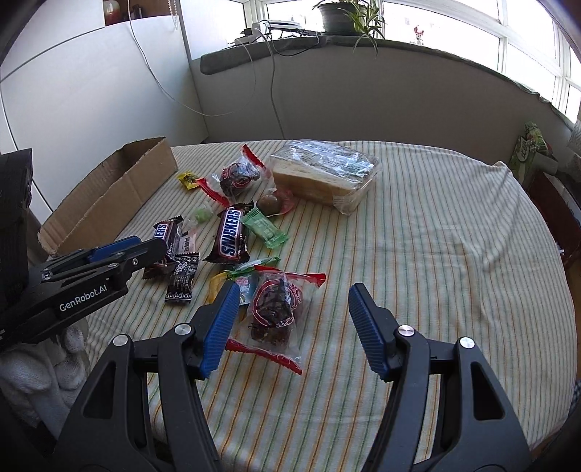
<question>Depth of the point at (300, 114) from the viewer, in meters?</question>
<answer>0.637</answer>
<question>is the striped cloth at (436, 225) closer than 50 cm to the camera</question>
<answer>yes</answer>
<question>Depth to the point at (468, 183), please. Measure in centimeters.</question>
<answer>23.6</answer>
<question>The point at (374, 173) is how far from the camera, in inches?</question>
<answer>9.1</answer>
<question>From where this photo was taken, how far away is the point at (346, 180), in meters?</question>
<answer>0.207</answer>
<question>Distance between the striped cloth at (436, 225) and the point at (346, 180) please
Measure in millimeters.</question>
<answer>107</answer>
